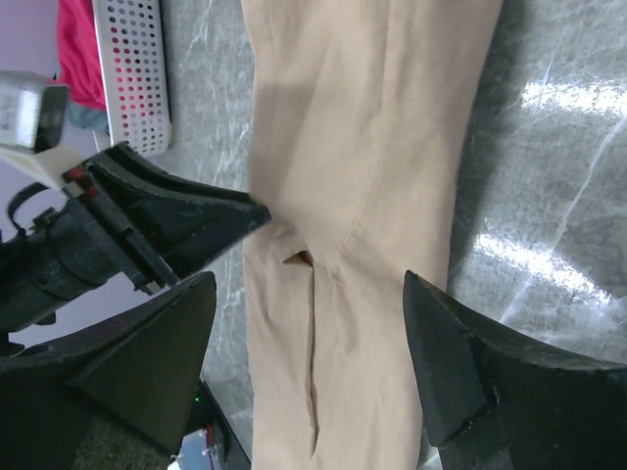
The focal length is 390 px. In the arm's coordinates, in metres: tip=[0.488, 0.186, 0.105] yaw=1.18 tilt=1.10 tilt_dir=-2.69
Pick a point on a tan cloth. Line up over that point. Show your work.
Tan cloth: at (366, 82)
Spot straight below the gripper: (431, 251)
Offset right in the image ≈ -0.042 m
Offset up in the image ≈ 0.082 m
Image right, in the arm's axes = (cos(yaw), sin(yaw)) = (cos(1.18), sin(1.18)) = (0.381, 0.925)
Image up, in the arm's axes = (-sin(yaw), cos(yaw)) = (-0.925, 0.381)
Move = offset right * image right + offset up * image up = -0.042 * (0.381, 0.925) + 0.082 * (-0.925, 0.381) = (-0.092, -0.008) m
Goal = tip + move = (0.488, 0.186) + (-0.092, -0.008) = (0.396, 0.178) m
Length of the move = sqrt((-0.092)^2 + (-0.008)^2) = 0.092 m
Already lined up (within 0.02 m)? 0.092 >= 0.02, so no
